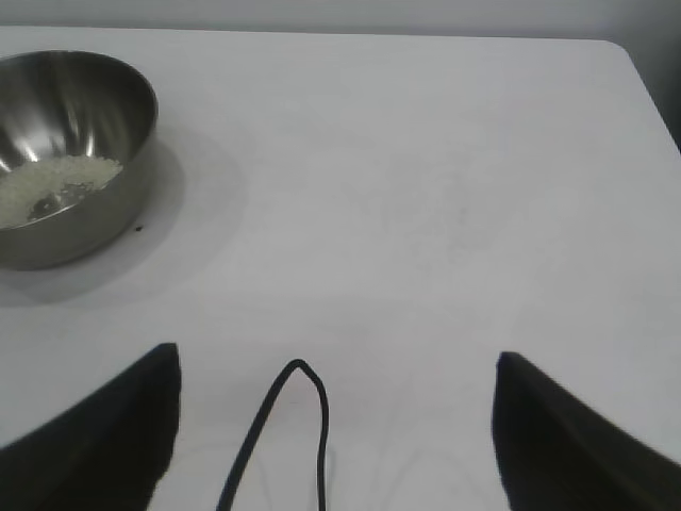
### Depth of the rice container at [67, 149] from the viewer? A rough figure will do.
Approximately 0.49 metres.

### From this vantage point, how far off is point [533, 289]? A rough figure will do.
Somewhere near 0.39 metres.

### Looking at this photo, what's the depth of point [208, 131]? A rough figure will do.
Close to 0.53 metres.

